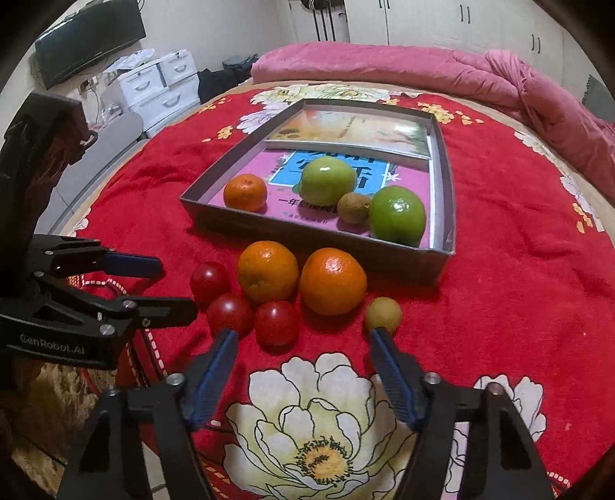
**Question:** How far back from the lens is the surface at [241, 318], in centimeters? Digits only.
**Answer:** 14.6

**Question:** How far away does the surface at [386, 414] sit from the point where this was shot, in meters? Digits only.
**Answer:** 0.104

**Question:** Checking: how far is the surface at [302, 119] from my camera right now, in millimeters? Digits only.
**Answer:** 315

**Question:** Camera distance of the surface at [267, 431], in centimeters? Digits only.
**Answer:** 11.0

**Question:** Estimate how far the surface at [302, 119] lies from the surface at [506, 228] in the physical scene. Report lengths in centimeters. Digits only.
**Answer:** 31.4

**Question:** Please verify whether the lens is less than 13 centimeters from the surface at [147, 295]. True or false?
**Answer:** false

